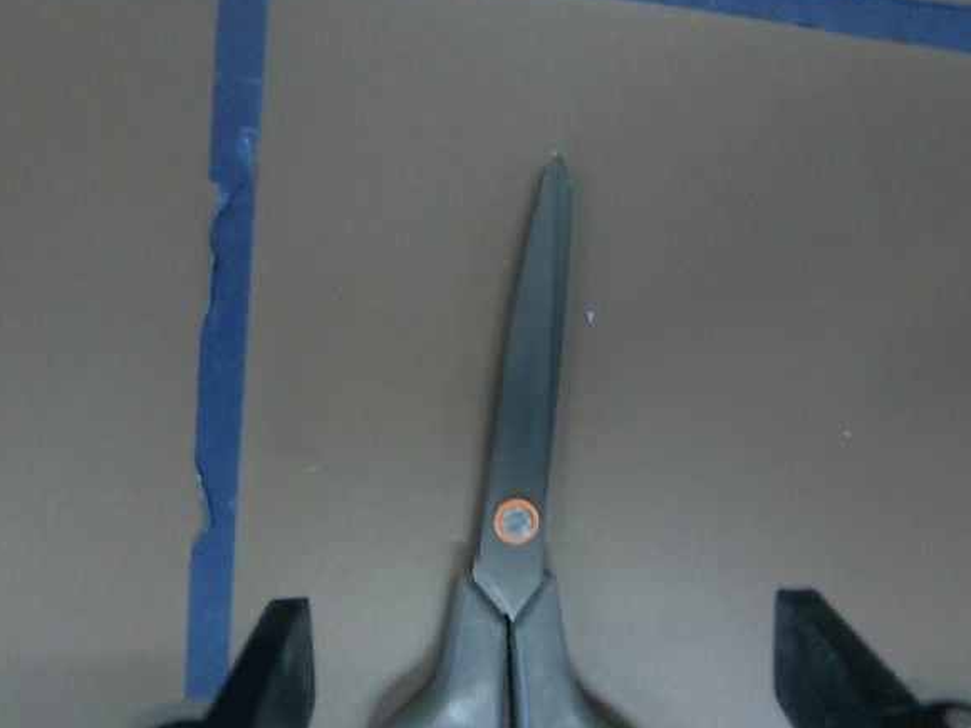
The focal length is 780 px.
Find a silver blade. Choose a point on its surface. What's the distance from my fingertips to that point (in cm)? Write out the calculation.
Where the fingertips would meet: pixel (537, 610), depth ≈ 16.0 cm
Silver blade: pixel (507, 571), depth ≈ 18.0 cm
Forward = object depth - fingertip depth = 18.0 - 16.0 = 2.0 cm
Right of the fingertips ≈ -0.6 cm
Down from the fingertips ≈ -0.2 cm
Total distance = sqrt(forward^2 + right^2 + down^2) = sqrt(2.0^2 + (-0.6)^2 + (-0.2)^2) = 2.1 cm
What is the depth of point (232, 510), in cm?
17.8
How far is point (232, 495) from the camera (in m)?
0.18
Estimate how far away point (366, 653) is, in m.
0.19
